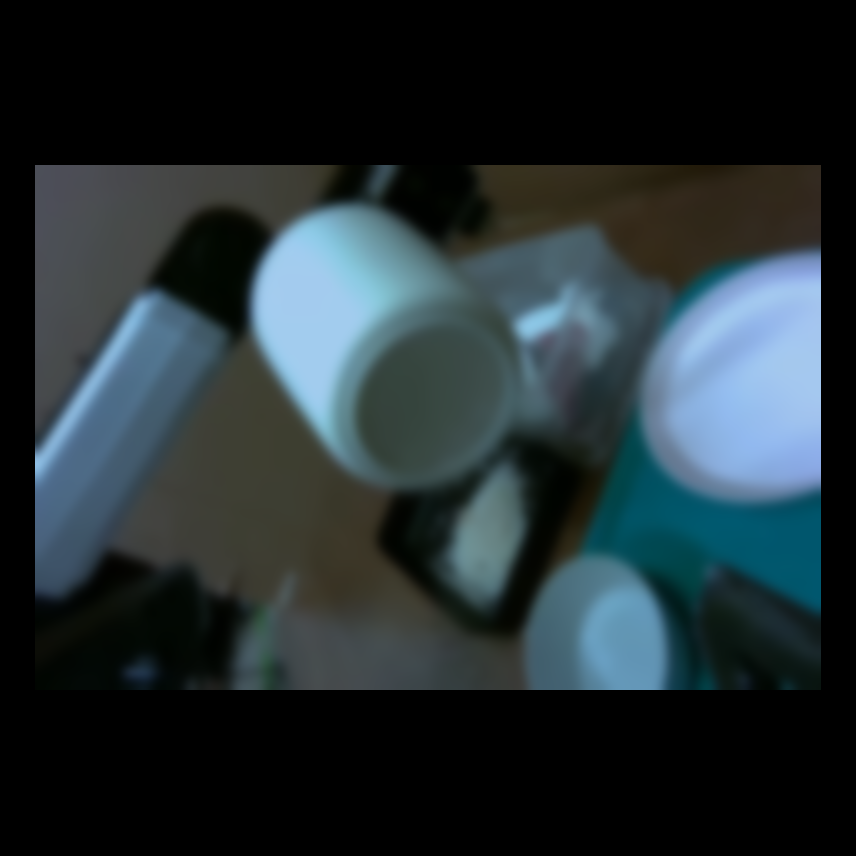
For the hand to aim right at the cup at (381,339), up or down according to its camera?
up
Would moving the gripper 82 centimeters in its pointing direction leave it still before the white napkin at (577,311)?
no
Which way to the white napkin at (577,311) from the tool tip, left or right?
right
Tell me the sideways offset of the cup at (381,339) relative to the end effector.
left 1.5 centimeters
